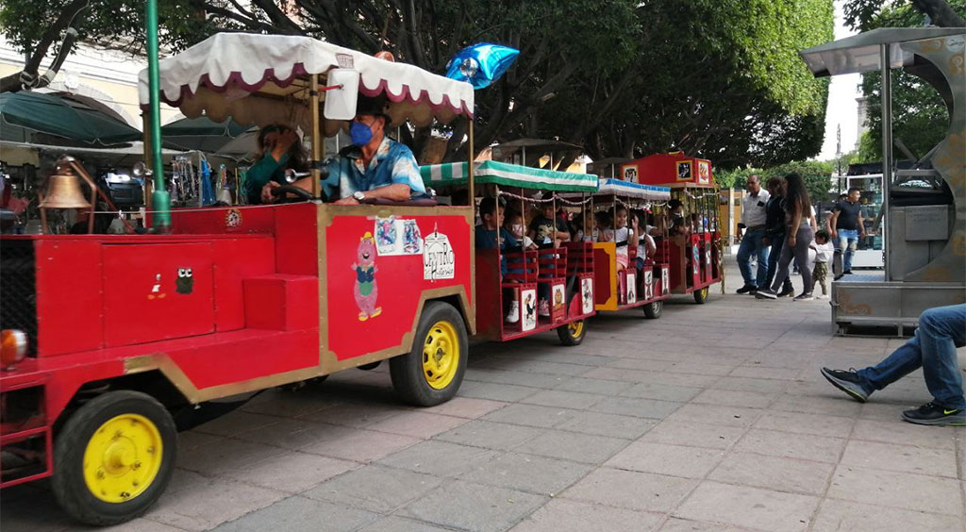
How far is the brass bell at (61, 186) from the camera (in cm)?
388.3
